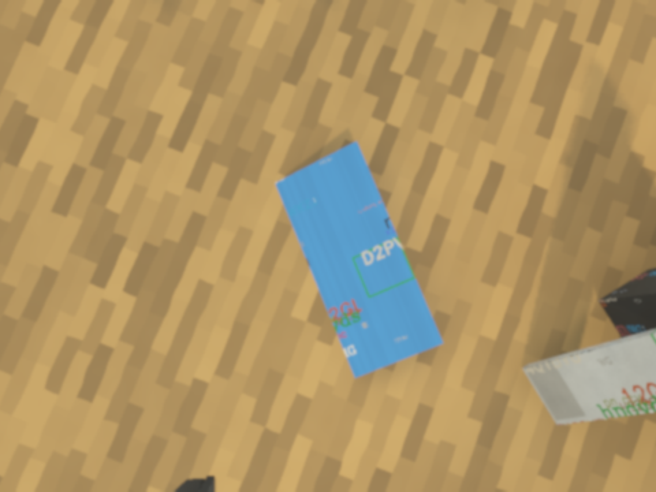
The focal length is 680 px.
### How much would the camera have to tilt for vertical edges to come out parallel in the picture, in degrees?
83°

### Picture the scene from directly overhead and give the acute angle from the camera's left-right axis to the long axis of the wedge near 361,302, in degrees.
68°

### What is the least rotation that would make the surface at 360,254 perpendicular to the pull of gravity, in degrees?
22°

